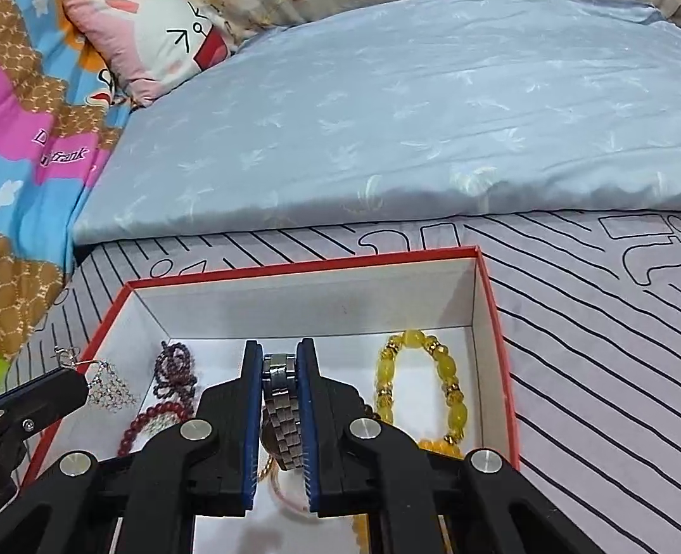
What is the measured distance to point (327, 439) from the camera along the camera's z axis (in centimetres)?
8.1

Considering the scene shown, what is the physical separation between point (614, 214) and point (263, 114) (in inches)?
17.17

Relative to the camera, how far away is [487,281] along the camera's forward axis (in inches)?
7.07

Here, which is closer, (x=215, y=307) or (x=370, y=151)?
(x=215, y=307)

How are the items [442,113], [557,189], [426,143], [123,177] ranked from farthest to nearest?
[123,177], [442,113], [426,143], [557,189]

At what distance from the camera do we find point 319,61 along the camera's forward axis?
632mm

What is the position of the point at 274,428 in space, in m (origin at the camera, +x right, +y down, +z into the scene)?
(-0.021, 0.050, 0.122)

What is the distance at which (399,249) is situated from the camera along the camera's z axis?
30.1 centimetres

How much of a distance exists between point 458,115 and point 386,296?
0.814 ft

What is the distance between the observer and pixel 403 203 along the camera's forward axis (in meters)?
0.306

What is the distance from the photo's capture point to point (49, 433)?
161 mm

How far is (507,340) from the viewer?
0.731 ft

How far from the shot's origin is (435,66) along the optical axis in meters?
0.497

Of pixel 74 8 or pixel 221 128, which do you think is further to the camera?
pixel 74 8

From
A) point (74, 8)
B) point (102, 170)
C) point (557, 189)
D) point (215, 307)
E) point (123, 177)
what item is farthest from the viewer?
point (74, 8)

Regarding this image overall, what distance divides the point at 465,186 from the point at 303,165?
0.157 m

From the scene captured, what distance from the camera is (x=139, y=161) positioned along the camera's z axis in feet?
1.604

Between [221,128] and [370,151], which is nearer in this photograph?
[370,151]

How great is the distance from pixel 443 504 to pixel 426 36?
760mm

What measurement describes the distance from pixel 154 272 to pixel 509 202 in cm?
32.7

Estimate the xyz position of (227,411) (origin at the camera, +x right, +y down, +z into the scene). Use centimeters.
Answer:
(-2.6, 3.3, 8.7)

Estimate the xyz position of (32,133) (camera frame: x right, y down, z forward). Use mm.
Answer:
(-490, -232, 459)

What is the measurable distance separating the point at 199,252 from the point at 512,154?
0.300m
